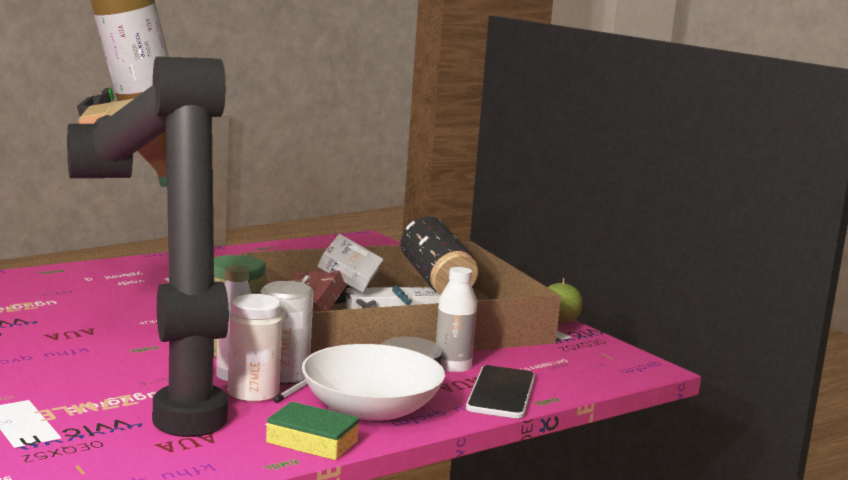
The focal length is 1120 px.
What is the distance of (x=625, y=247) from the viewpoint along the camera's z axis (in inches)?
80.24

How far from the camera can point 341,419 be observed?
1281 millimetres

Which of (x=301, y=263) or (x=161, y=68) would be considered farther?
(x=301, y=263)

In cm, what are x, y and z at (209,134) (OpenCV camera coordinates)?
(-24.1, -11.8, 126.0)

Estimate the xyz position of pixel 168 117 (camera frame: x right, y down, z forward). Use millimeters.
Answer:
(-284, -136, 1250)

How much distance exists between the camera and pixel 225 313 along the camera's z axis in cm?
126.2

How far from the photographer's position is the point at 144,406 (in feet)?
4.431

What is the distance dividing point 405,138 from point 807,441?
12.893ft

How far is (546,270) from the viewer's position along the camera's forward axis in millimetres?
2219

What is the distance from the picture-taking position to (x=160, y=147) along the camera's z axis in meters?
1.654

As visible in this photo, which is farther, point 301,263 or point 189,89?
point 301,263

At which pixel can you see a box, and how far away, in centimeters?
(351, 262), 167.5 centimeters

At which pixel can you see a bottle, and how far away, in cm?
(457,321), 151.3 cm

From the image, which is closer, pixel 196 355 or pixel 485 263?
pixel 196 355

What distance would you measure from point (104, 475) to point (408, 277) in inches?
31.04

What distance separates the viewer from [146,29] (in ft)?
5.226

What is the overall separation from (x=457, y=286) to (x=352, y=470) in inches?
13.70

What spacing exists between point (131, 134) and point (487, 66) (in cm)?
113.8

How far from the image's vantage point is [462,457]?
2508mm
